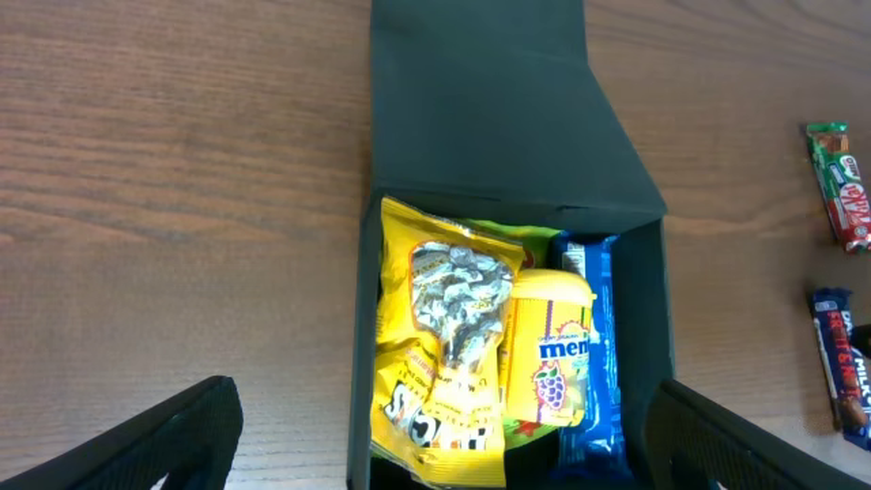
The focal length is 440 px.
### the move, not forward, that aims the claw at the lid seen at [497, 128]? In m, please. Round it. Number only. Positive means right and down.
[0.04, -0.01]

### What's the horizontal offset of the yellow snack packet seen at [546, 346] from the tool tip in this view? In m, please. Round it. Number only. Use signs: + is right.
0.06

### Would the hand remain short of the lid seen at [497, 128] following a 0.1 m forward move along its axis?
Yes.

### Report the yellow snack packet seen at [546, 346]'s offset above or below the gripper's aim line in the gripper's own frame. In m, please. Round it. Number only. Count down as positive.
0.10

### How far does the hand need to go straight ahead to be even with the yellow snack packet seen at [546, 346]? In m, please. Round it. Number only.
0.14

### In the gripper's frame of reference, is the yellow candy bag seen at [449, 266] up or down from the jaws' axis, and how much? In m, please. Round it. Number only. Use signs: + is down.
0.05

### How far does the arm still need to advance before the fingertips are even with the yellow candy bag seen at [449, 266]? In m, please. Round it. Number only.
0.16

